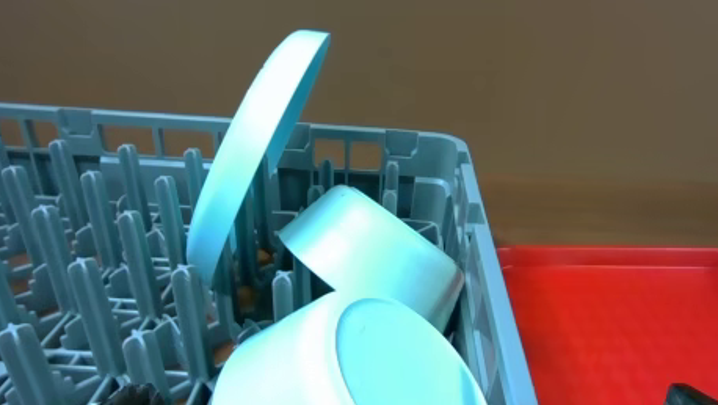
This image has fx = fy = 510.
**Distance between the spot at (657,181) and the spot at (44,332) please
A) 64.6 centimetres
B) 126.5 centimetres**
A

**From this vantage point, how far off is the spot at (657,181)?
A) 238.5 centimetres
B) 60.7 centimetres
C) 151.2 centimetres
D) 95.8 centimetres**
B

**The spot at (649,272) is less than 20 centimetres from camera, true?
A) No
B) Yes**
A

**How far into the scene is the spot at (637,10), counting from the camera?
A) 52.2 centimetres
B) 36.5 centimetres**
A

**Range to the spot at (44,332)?
A) 34.8 centimetres
B) 57.9 centimetres**
A

**For this photo, is the spot at (667,353) or the spot at (149,211) closer to the camera?
A) the spot at (667,353)
B) the spot at (149,211)**
A

**If you stretched a string from the spot at (154,71) straight to the spot at (649,272), how long would it be?
A) 54.5 centimetres
B) 92.2 centimetres**
A

